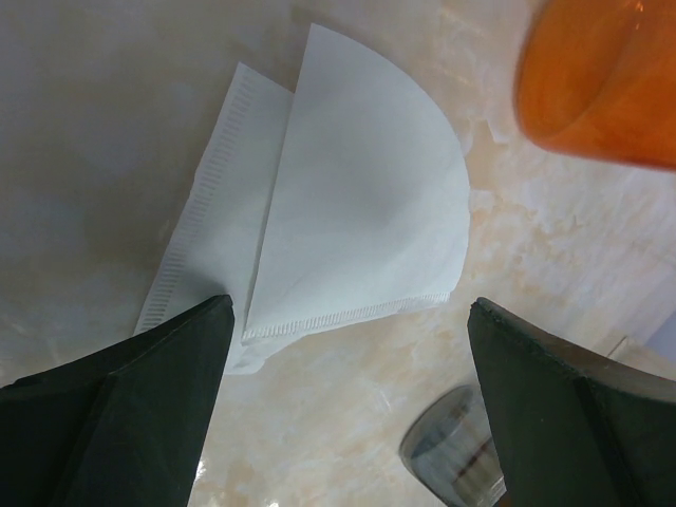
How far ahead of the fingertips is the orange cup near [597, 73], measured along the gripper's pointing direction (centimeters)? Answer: 6.8 centimetres.
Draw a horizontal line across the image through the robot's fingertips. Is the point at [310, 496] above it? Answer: No.
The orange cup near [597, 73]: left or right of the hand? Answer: Right.
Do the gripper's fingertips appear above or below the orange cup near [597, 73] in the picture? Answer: Below.
